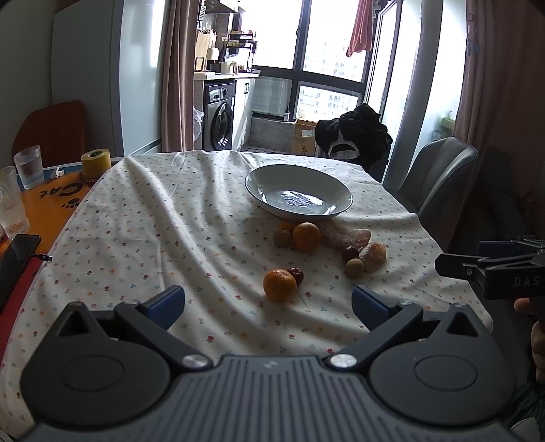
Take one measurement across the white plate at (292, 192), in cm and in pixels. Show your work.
Actual size ~ 20.4 cm
Endpoints: (246, 188), (352, 199)
Size in the image = sqrt((352 - 246)**2 + (199 - 188)**2) = 107 px
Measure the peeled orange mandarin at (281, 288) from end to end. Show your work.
Actual size ~ 3.9 cm
Endpoints: (269, 271), (289, 298)
Size in the image = sqrt((289 - 269)**2 + (298 - 271)**2) = 34 px
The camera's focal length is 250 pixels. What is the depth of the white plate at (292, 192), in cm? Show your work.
Distance from the camera = focal length * actual size / size in the image = 250 * 20.4 / 107 = 47.7 cm
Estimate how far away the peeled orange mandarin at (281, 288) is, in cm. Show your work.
Distance from the camera = focal length * actual size / size in the image = 250 * 3.9 / 34 = 28.7 cm
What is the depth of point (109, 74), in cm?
76.4
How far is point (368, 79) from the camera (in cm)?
233.2
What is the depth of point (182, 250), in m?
0.34
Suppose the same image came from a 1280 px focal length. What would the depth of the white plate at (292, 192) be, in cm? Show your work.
Distance from the camera = focal length * actual size / size in the image = 1280 * 20.4 / 107 = 244.0 cm
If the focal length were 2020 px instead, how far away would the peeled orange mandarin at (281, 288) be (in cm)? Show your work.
Distance from the camera = focal length * actual size / size in the image = 2020 * 3.9 / 34 = 231.7 cm
